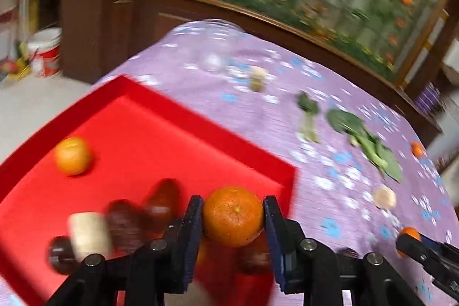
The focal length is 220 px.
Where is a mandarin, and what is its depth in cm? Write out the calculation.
Pixel: (233, 216)
Edge pixels: (233, 185), (233, 247)
Size in pixels = 247 - 185 = 62 px
Physical size ≈ 3.1 cm
Depth = focal length · physical size / size in pixels = 220 · 3.1 / 62 = 11.0 cm
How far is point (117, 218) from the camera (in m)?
0.132
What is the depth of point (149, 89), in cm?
23.2
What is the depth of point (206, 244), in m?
0.174
